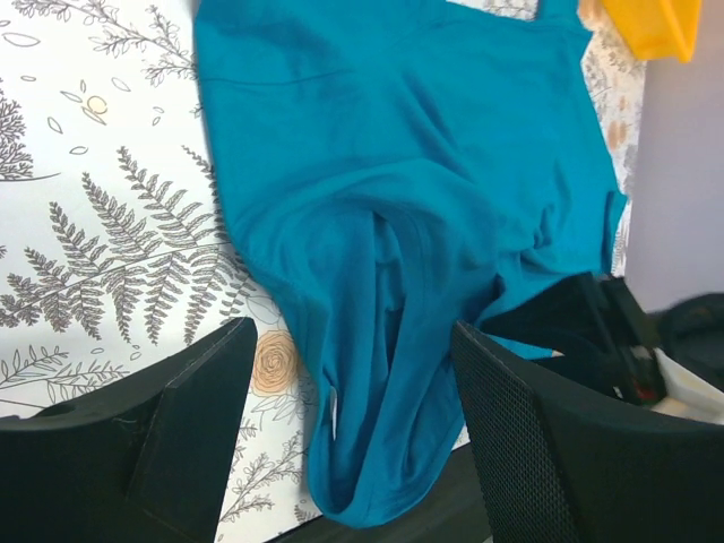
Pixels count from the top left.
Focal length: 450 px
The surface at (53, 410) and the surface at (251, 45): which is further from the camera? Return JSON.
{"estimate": "surface at (251, 45)"}
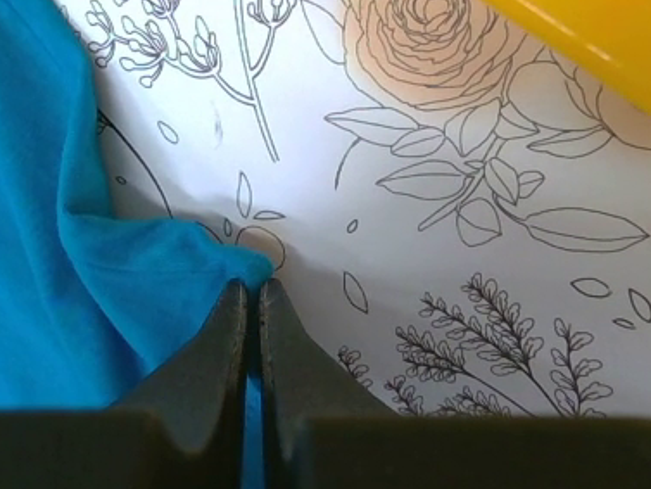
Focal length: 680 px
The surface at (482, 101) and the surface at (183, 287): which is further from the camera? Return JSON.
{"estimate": "surface at (183, 287)"}
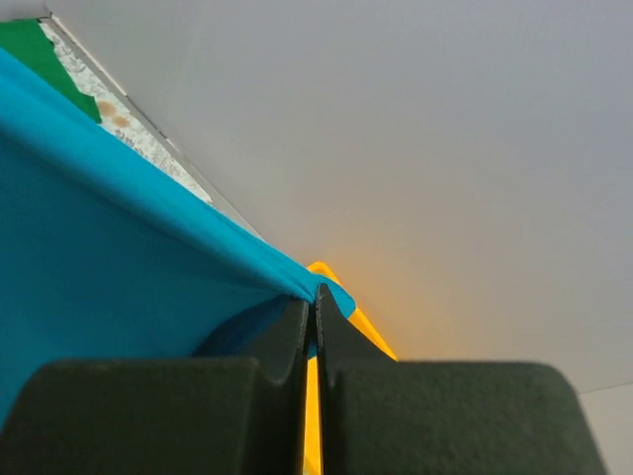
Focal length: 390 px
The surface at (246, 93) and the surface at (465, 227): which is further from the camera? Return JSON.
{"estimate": "surface at (246, 93)"}
